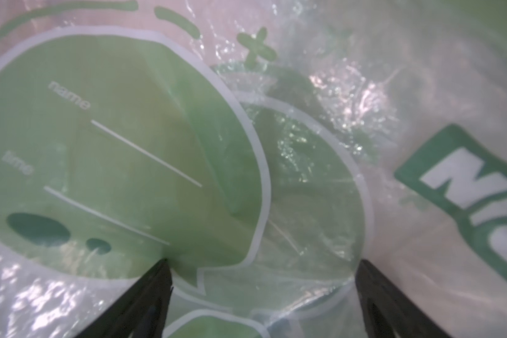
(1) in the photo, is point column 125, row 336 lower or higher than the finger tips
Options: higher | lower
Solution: lower
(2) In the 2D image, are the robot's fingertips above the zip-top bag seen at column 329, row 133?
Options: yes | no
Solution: no
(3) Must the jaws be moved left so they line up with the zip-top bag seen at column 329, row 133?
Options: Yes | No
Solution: No
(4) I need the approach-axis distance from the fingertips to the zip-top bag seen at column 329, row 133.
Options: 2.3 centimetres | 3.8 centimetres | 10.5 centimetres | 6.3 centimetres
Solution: 2.3 centimetres
